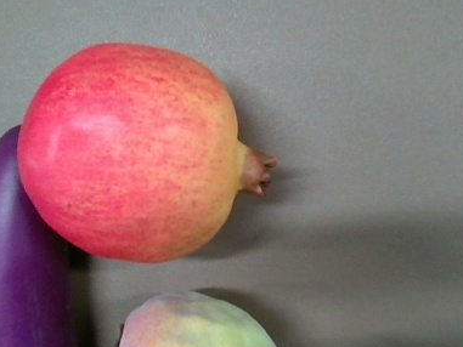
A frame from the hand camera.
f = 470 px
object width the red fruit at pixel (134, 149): 7.3 cm
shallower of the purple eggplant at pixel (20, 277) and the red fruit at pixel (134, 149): the red fruit
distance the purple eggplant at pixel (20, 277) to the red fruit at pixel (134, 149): 7.9 cm
